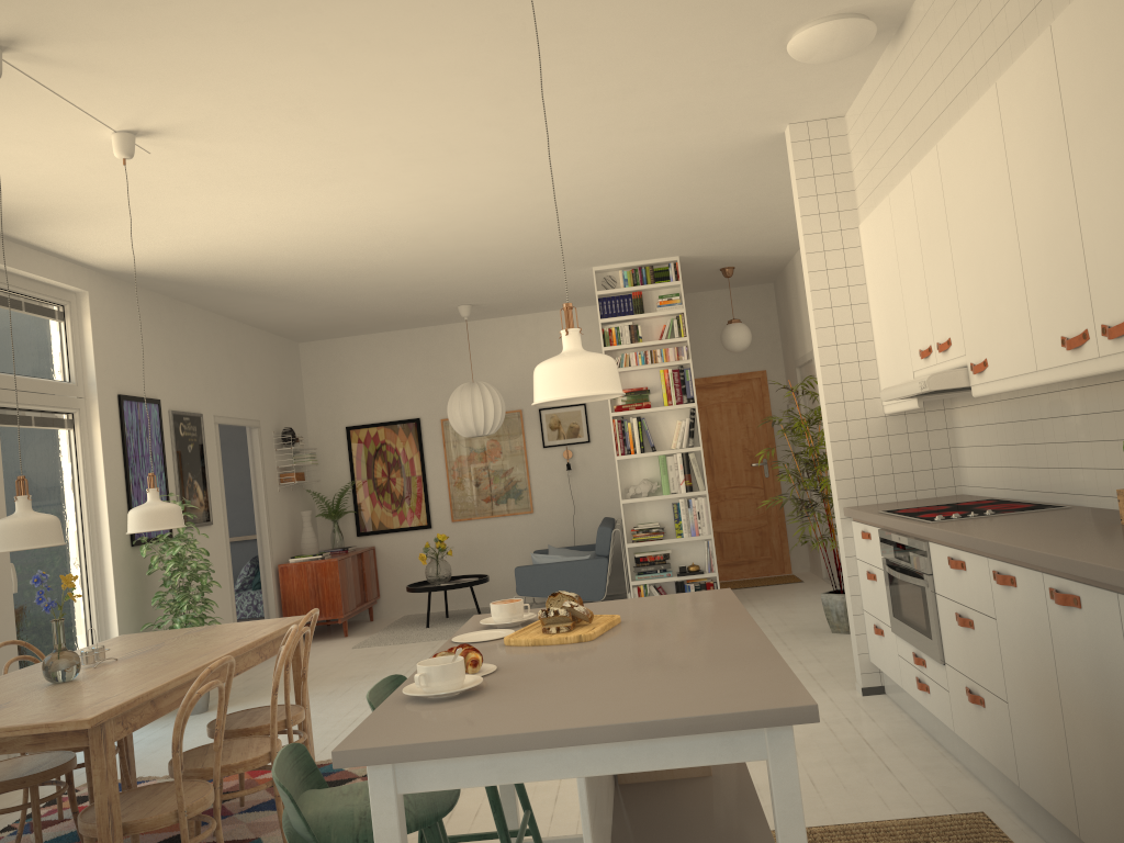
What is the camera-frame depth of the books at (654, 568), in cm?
794.4
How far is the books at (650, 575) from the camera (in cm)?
795.4
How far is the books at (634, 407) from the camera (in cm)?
801.8
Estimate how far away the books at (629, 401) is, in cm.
803.1
